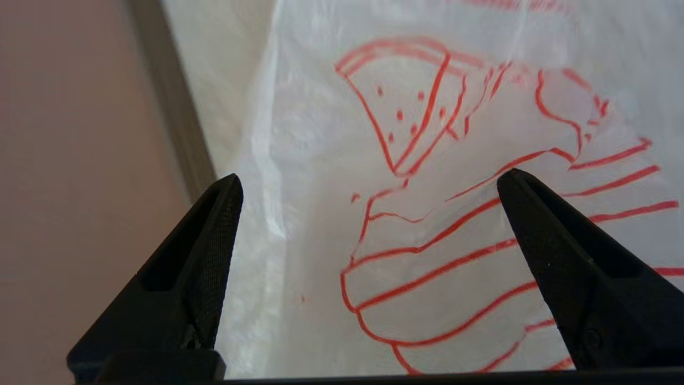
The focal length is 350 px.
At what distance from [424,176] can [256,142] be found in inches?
6.17

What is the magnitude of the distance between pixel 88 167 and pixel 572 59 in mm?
359

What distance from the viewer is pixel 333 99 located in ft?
0.896

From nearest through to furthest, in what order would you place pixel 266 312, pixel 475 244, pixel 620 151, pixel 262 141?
pixel 620 151 → pixel 475 244 → pixel 262 141 → pixel 266 312

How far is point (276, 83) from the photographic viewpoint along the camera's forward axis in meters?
0.292

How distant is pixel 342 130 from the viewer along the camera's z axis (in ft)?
0.909

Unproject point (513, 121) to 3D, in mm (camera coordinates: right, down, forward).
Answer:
(110, -48, 222)

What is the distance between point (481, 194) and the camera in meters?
0.242

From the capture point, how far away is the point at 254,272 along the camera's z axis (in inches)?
14.55

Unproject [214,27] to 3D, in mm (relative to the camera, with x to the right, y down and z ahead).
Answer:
(-113, -149, 303)

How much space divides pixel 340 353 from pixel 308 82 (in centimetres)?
26.0

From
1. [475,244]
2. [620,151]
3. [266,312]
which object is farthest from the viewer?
[266,312]

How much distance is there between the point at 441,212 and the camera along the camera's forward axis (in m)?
0.259

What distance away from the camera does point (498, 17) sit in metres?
0.209

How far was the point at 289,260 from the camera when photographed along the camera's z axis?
34.3 cm

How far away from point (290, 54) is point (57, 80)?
0.614ft

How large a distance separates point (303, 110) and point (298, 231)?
0.111 meters

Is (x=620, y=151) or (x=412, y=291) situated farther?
(x=412, y=291)

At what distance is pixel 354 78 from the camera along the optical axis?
26.0cm

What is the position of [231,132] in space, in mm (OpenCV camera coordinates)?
(-106, -61, 328)

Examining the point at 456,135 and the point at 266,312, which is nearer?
the point at 456,135

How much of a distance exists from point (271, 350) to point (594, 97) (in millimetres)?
383

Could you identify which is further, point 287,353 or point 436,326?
point 287,353
